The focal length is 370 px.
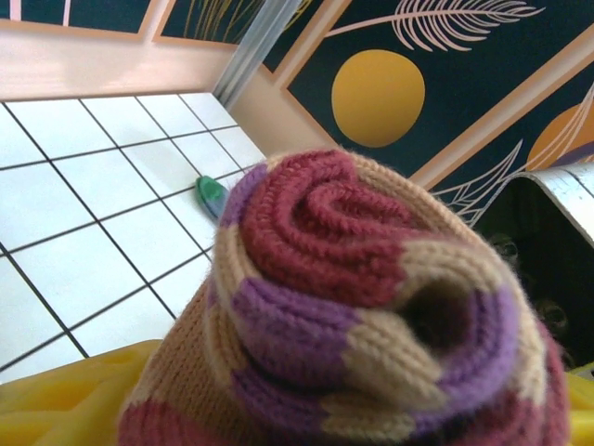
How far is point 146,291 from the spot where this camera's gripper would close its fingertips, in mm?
386

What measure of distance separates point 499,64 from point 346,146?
296 mm

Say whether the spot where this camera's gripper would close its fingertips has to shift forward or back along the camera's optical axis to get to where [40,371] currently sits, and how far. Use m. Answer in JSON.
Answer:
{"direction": "forward", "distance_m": 0.233}

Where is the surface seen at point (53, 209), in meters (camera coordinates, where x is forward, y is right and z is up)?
(0.421, -0.280, 0.018)

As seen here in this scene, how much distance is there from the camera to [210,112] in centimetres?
73.9

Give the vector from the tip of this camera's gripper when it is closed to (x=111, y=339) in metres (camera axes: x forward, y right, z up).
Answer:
(0.285, -0.192, -0.085)

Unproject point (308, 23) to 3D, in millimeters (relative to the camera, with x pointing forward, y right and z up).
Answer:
(709, 26, 391)

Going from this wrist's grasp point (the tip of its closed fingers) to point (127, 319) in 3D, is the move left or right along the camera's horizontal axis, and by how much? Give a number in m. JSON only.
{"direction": "left", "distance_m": 0.186}

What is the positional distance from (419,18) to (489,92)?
6.88 inches

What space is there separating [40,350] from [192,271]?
0.191 m

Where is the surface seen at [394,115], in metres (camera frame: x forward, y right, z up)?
(0.693, 0.188, 0.207)

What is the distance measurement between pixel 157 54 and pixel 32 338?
464 millimetres

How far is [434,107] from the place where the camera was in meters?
0.657

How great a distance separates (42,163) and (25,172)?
0.024 m

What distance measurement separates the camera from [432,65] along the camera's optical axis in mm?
638

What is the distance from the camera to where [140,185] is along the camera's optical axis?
521 millimetres

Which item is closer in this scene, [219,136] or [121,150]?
[121,150]

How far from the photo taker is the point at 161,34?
1.870 feet

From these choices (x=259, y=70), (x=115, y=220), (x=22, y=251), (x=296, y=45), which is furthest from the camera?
(x=259, y=70)

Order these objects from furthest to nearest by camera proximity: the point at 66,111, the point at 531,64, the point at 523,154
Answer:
1. the point at 523,154
2. the point at 531,64
3. the point at 66,111

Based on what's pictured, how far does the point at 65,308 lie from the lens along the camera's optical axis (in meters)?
0.368

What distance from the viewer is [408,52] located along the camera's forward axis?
2.124 ft

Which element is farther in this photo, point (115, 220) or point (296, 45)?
point (296, 45)

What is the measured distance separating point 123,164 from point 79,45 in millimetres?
162

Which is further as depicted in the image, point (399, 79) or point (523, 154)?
point (399, 79)

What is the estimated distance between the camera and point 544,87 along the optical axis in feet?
1.890

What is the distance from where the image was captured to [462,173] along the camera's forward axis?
2.198ft
